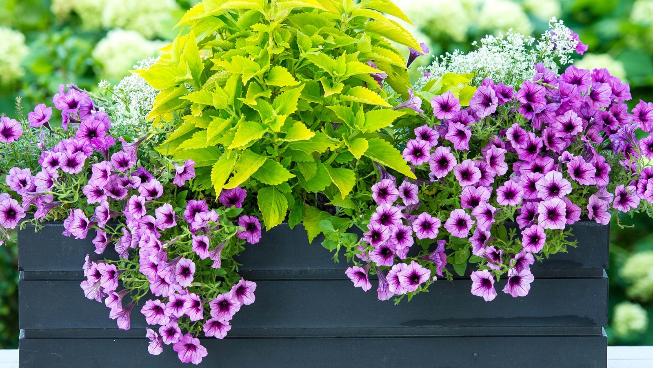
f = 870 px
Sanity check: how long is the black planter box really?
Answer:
In the real world, the longest dimension of the black planter box is about 75.4 centimeters.
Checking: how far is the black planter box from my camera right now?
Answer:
Along the camera's viewing axis, the black planter box is 112.0 centimeters out.
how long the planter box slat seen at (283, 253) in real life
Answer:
The real-world length of the planter box slat seen at (283, 253) comes to approximately 75.6 centimeters.
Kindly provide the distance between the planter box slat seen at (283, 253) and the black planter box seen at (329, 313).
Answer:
The direct distance between the planter box slat seen at (283, 253) and the black planter box seen at (329, 313) works out to 9.8 centimeters.
